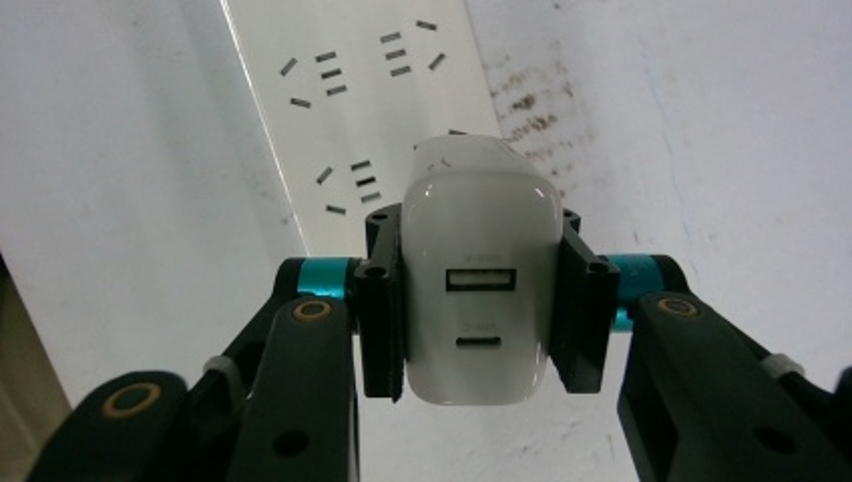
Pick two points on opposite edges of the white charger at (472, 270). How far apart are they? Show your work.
Real span ≈ 3.2 cm
Edge pixels: (404, 270), (555, 270)
Span in the image = 555 − 404 = 151 px
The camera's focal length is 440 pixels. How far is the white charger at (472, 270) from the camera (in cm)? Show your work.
Depth = focal length × real span / span in the image = 440 × 3.2 / 151 = 9.3 cm
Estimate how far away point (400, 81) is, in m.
0.165
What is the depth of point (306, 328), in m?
0.069
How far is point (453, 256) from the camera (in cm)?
9.0
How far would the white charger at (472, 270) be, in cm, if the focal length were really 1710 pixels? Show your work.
Depth = focal length × real span / span in the image = 1710 × 3.2 / 151 = 36.2 cm
